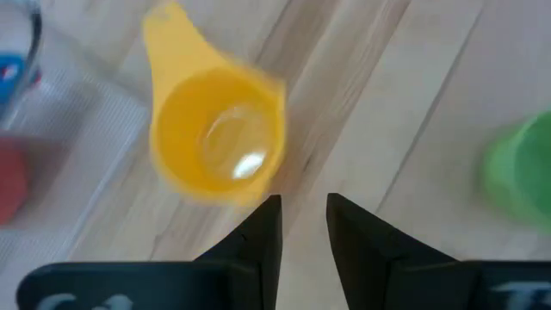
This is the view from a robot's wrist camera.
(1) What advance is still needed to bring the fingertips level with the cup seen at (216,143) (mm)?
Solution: 90
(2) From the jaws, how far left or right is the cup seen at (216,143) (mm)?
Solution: left 53
